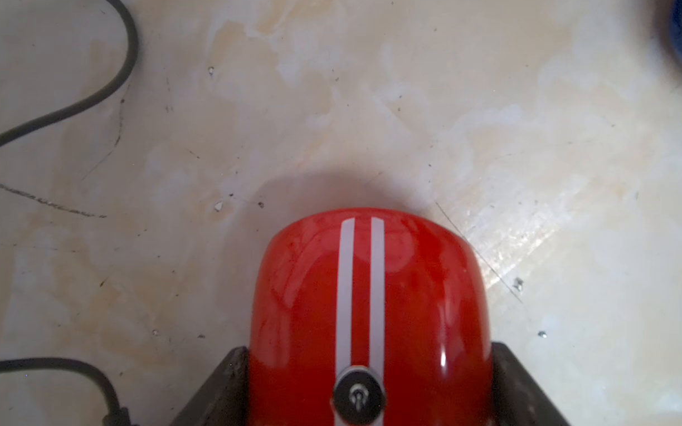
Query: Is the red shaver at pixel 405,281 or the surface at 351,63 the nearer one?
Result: the red shaver at pixel 405,281
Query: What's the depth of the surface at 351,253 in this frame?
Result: approximately 7.9 centimeters
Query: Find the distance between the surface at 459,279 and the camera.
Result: approximately 8.0 centimeters
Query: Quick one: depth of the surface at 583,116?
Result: approximately 10.5 centimeters
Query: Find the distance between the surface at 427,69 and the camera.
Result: approximately 10.4 centimeters
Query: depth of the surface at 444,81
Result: approximately 10.4 centimeters
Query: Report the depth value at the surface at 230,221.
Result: approximately 11.2 centimeters
